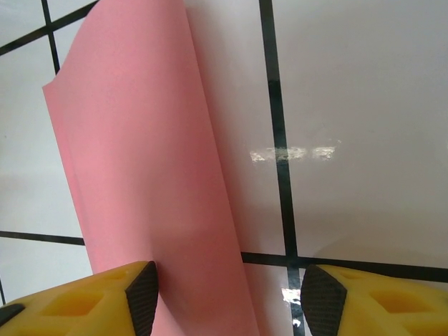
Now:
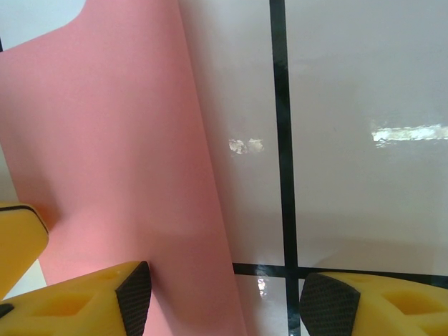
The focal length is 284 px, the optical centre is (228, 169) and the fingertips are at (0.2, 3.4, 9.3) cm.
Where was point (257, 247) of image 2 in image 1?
[262, 239]
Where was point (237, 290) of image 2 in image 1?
[246, 278]
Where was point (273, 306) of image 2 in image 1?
[277, 293]
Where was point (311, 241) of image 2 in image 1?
[309, 234]
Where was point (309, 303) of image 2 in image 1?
[307, 292]
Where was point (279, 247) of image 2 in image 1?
[280, 239]
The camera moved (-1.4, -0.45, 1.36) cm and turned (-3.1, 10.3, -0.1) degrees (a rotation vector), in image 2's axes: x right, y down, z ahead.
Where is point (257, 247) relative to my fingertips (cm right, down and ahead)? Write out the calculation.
In image 1: (262, 239)
Lens distortion: small
With the camera's turn undone = (262, 239) rotated by (3.1, -10.3, 0.1) degrees = (211, 223)
Disparity in x = 211 - 257 = -46 px
Pixels from centre = 211 - 228 = -17 px
Depth = (focal length * move right - pixels from centre * move ahead) / disparity = (284 * (-1.4) - (-17) * 1.36) / (-46) = (-397.6 - (-23.12)) / (-46) = -374.48 / (-46) = 8.1 cm
Right of the camera = (x - centre x) * depth / focal length = (257 - 228) * 8.1 / 284 = 0.8 cm
Down from the camera = (y - centre y) * depth / focal length = (247 - 169) * 8.1 / 284 = 2.2 cm
From the fingertips = (right, down, depth) - fingertips = (0.8, 2.2, 8.1) - (0.2, 3.4, 9.3) = (0.6, -1.2, -1.2) cm
Would the fingertips close on that exact spot? maybe
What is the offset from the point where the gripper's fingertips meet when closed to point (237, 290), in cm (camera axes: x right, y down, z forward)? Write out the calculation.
In image 1: (246, 278)
Lens distortion: small
With the camera's turn undone = (246, 278) rotated by (3.1, -10.3, 0.1) degrees = (195, 261)
Disparity in x = 195 - 237 = -42 px
Pixels from centre = 195 - 228 = -33 px
Depth = (focal length * move right - pixels from centre * move ahead) / disparity = (284 * (-1.4) - (-33) * 1.36) / (-42) = (-397.6 - (-44.88)) / (-42) = -352.72 / (-42) = 8.4 cm
Right of the camera = (x - centre x) * depth / focal length = (237 - 228) * 8.4 / 284 = 0.3 cm
Down from the camera = (y - centre y) * depth / focal length = (290 - 169) * 8.4 / 284 = 3.6 cm
From the fingertips = (right, down, depth) - fingertips = (0.3, 3.6, 8.4) - (0.2, 3.4, 9.3) = (0.1, 0.2, -0.9) cm
Would the fingertips close on that exact spot? yes
